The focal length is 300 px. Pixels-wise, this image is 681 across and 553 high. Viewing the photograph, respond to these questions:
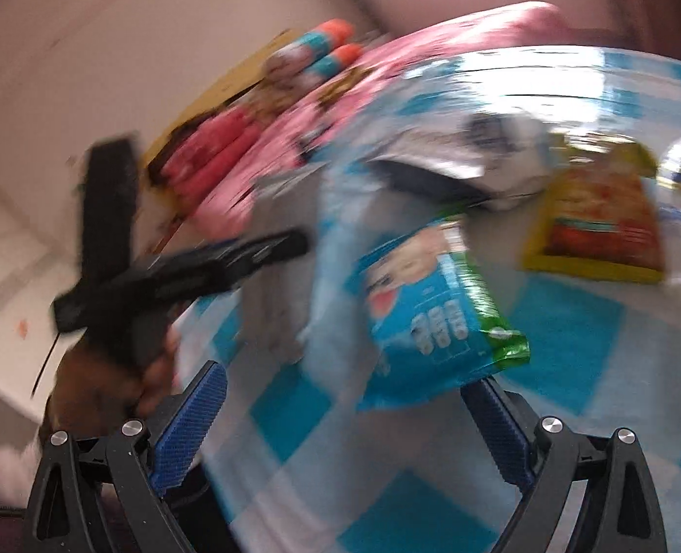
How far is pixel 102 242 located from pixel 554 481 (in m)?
0.208

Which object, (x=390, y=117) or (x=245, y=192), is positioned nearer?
(x=390, y=117)

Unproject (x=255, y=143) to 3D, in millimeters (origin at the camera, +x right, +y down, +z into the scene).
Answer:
(-553, -863, 1763)

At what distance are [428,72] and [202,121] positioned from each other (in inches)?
70.78

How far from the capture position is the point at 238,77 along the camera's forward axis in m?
1.982

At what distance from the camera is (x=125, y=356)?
156 millimetres

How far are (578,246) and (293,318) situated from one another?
177 mm

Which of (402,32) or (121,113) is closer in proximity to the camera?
(121,113)

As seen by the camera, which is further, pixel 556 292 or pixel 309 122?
pixel 309 122

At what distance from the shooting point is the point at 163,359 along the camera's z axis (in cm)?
18.0

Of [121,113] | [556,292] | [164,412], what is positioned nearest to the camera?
[164,412]

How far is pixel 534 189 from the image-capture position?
0.147 meters

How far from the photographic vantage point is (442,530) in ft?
0.293

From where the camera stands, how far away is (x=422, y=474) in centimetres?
11.2

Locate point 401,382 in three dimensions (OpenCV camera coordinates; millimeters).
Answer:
(25, 43, 116)

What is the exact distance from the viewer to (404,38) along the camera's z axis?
1418 millimetres

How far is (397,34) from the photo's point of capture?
7.364 feet

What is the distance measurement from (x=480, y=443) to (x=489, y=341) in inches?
2.04

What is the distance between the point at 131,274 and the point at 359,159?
264 millimetres

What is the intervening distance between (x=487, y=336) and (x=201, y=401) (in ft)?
0.332

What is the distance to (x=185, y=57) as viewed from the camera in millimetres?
1745

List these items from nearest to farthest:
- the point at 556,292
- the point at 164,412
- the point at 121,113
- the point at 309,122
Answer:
the point at 164,412, the point at 556,292, the point at 309,122, the point at 121,113

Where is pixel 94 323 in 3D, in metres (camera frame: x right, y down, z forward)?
(-0.139, 0.026, 0.127)
